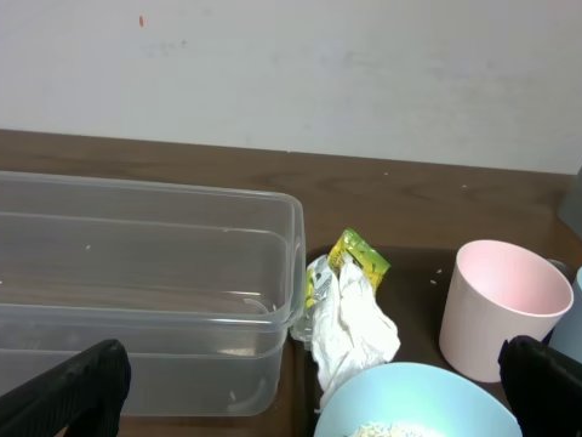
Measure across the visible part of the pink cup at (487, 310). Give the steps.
Physical span ≈ 10.2 cm
Edges: (445, 359), (536, 254)
Span in the image = √((536 − 445)² + (359 − 254)²) = 139 px
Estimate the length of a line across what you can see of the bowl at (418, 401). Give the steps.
Physical span ≈ 9.5 cm
Edges: (330, 399), (495, 399)
Span in the image = 495 − 330 = 165 px
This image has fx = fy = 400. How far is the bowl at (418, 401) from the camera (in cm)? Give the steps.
Distance = focal length × physical span ÷ span in the image = 400 × 9.5 ÷ 165 = 23.0 cm
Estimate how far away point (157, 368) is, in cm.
21.9
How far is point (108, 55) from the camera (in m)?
0.528
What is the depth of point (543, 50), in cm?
55.6
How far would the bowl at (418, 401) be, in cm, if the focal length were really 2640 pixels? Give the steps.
Distance = focal length × physical span ÷ span in the image = 2640 × 9.5 ÷ 165 = 152.0 cm
